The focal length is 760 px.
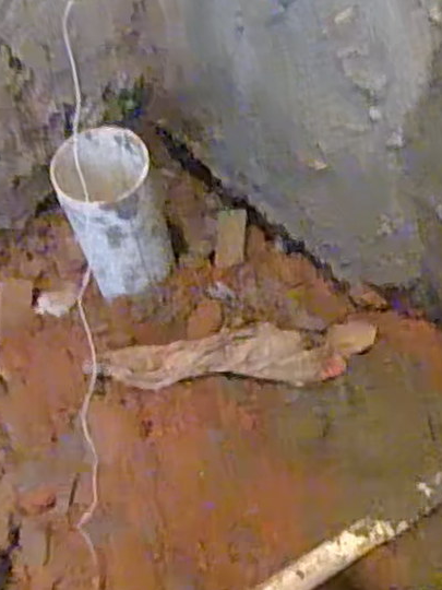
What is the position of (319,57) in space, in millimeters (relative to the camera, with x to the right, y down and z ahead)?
(80, -193, 617)

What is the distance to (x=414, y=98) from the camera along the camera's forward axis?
0.557 m

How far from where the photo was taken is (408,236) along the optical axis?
2.199 ft

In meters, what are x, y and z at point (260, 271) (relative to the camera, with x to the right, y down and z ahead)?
(0.044, -0.026, 0.843)

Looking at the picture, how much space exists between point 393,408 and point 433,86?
331 millimetres

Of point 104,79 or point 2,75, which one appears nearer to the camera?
point 2,75

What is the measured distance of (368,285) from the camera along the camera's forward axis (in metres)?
0.778

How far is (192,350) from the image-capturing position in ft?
2.372

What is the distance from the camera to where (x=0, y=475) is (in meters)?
0.769

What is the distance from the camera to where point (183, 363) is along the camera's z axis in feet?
2.366

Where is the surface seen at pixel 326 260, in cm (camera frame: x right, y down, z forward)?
(11.3, -3.7, 80.6)

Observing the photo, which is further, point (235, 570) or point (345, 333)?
point (345, 333)

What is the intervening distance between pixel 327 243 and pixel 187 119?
221 millimetres

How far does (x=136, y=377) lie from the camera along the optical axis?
0.715m

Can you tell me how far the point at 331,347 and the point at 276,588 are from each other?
26.5cm

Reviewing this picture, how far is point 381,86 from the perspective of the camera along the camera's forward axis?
579mm

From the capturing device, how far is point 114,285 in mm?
789

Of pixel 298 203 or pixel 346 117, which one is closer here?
pixel 346 117

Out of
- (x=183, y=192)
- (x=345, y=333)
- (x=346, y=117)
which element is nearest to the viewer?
(x=346, y=117)

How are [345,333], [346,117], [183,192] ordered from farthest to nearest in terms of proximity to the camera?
[183,192] > [345,333] > [346,117]

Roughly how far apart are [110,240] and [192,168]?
233 millimetres

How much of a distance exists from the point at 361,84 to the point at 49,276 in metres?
0.455

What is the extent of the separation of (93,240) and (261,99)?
20.8cm
